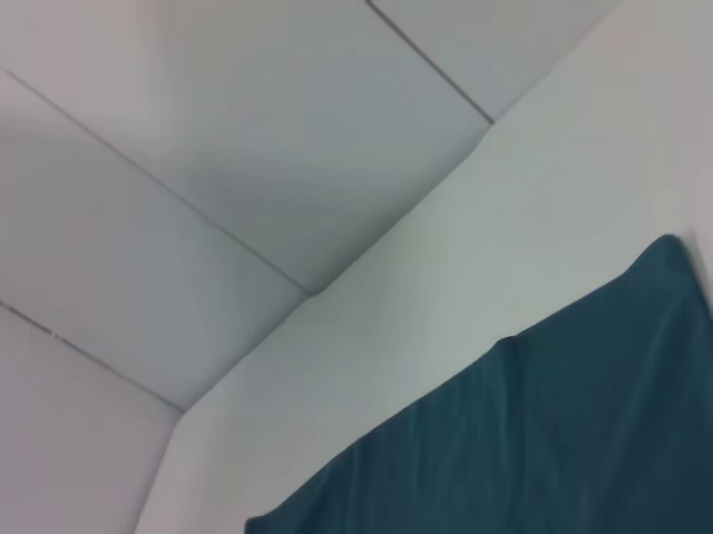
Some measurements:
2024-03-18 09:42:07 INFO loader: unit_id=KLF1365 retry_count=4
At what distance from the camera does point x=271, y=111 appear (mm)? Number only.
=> 884
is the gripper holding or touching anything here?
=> No gripper is visible in the frame, so I can't see it holding or touching anything.
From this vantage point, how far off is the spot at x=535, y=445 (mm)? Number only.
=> 462
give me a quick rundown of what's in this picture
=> A tilted, slightly blurry view of dark teal fabric against a plain white surface, with pale grey panels separated by dark seams at the upper left.
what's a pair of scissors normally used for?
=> cutting paper, fabric and similar
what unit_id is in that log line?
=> KLF1365
